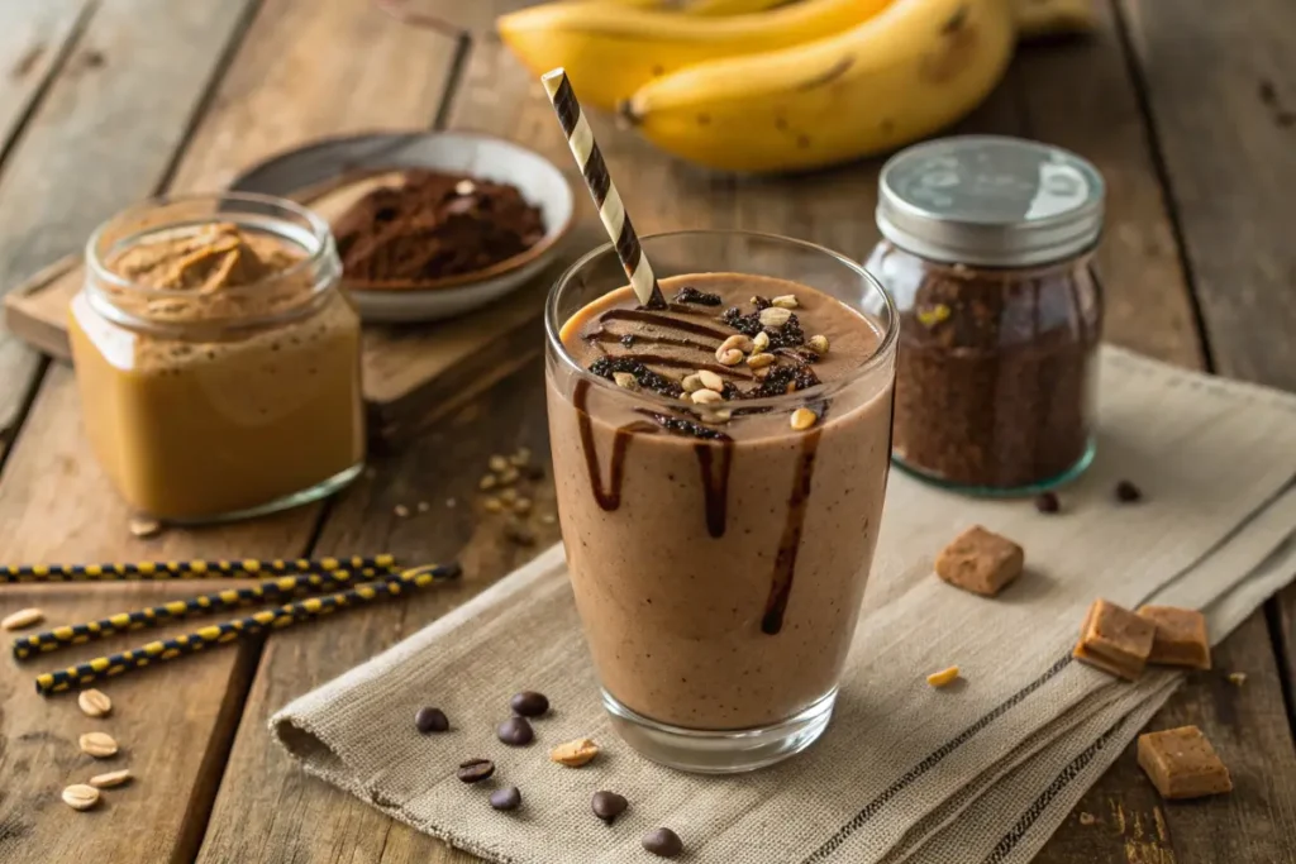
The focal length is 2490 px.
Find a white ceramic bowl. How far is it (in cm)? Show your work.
Position in the image: (436, 153)
Opposite edges: (247, 171), (562, 235)
Apparent size = √((562 - 247)² + (235 - 171)²) = 321 px
Physical size ≈ 11.5 cm
Depth = focal length · physical size / apparent size = 2490 · 11.5 / 321 = 89.2 cm
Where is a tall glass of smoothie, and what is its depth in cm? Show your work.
Position in the image: (720, 485)
Opposite edges: (716, 772), (724, 232)
Apparent size = √((724 - 716)² + (772 - 232)²) = 540 px
Physical size ≈ 13.5 cm
Depth = focal length · physical size / apparent size = 2490 · 13.5 / 540 = 62.2 cm
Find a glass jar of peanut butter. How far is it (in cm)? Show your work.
Position in the image: (219, 358)
Opposite edges: (182, 197), (253, 514)
Apparent size = √((253 - 182)² + (514 - 197)²) = 325 px
Physical size ≈ 9.5 cm
Depth = focal length · physical size / apparent size = 2490 · 9.5 / 325 = 72.8 cm
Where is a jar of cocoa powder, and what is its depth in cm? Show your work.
Position in the image: (991, 310)
Opposite edges: (984, 137), (1003, 493)
Apparent size = √((1003 - 984)² + (493 - 137)²) = 357 px
Physical size ≈ 10.5 cm
Depth = focal length · physical size / apparent size = 2490 · 10.5 / 357 = 73.2 cm
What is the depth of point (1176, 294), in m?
0.861
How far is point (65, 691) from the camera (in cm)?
67.0
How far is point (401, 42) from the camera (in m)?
1.052
